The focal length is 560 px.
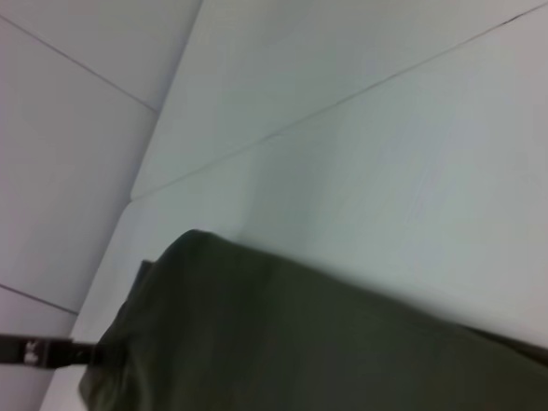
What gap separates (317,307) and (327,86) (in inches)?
10.48

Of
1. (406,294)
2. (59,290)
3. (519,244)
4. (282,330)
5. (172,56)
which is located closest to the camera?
(519,244)

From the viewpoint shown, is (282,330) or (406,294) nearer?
(406,294)

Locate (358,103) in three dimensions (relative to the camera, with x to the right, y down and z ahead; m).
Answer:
(0.079, -0.095, 0.526)

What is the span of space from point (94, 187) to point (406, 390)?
0.78 metres

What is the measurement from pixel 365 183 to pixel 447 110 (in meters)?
0.09

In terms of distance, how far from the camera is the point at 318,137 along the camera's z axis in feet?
1.82

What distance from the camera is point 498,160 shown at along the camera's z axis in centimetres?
36.3

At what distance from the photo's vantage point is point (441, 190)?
0.39 m

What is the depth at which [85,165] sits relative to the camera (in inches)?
38.56

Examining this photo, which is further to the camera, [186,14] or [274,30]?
[186,14]

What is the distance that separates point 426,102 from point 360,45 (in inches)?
6.00

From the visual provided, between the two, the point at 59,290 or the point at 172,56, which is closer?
the point at 59,290

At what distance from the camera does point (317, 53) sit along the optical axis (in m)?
0.64

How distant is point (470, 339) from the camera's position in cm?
30.7

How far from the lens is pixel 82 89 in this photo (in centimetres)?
100.1

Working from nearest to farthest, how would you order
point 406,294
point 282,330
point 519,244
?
1. point 519,244
2. point 406,294
3. point 282,330

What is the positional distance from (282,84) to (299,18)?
111 mm

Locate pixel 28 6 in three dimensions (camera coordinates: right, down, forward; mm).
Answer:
(-413, -336, 970)

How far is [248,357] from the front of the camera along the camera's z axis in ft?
1.47

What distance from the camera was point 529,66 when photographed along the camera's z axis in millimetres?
380

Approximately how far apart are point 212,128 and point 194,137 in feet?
0.17

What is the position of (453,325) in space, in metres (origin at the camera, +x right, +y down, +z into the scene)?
(0.103, 0.069, 0.323)
